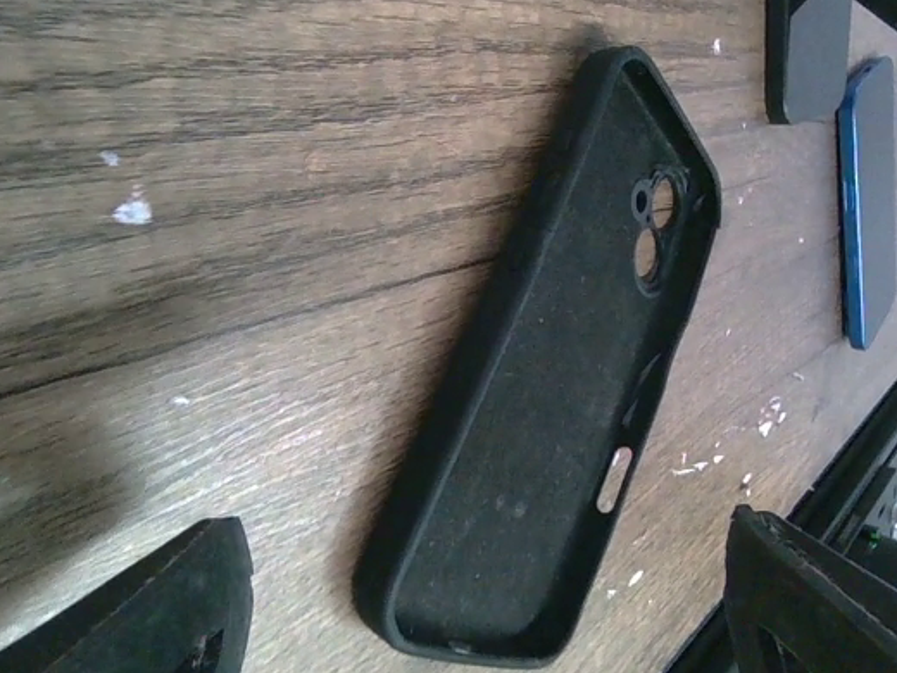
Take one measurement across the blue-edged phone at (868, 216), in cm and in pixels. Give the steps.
Actual span ≈ 15.1 cm
Endpoints: (864, 65), (872, 342)
Span in the image = √((872 − 864)² + (342 − 65)²) = 277 px
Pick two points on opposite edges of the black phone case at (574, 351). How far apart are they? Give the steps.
Actual span ≈ 15.3 cm
Endpoints: (438, 657), (681, 112)
Span in the image = √((681 − 438)² + (657 − 112)²) = 597 px
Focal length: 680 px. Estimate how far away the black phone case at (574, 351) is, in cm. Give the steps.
Distance = focal length × actual span / span in the image = 680 × 15.3 / 597 = 17.4 cm
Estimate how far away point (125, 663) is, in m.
0.06
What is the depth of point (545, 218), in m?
0.16
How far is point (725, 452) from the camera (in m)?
0.27
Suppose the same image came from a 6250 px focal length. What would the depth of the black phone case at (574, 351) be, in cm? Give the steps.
Distance = focal length × actual span / span in the image = 6250 × 15.3 / 597 = 160.2 cm
